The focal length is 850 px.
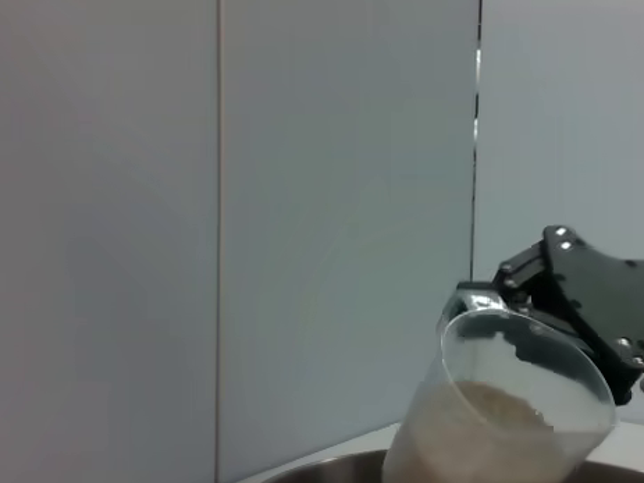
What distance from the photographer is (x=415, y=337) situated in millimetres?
854

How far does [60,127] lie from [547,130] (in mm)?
545

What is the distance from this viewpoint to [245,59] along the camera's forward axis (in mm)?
641

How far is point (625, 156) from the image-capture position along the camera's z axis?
0.843 metres

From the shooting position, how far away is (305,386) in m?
0.713

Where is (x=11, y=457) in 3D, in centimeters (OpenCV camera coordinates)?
(-18.0, 12.6, 49.8)

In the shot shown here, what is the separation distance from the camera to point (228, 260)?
2.085ft

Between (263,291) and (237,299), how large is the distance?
30 mm

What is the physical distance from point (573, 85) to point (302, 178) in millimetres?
341

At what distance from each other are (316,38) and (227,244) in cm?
19.6

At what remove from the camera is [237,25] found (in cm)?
63.2

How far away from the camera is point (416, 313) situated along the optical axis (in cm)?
85.4

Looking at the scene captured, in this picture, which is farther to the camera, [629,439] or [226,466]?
[629,439]

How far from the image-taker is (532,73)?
0.901 meters

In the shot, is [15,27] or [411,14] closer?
[15,27]

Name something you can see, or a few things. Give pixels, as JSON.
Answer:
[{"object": "tilted cup", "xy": [500, 444]}]

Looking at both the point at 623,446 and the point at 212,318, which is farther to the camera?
the point at 623,446

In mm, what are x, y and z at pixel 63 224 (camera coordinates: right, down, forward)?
(-156, -10, 519)
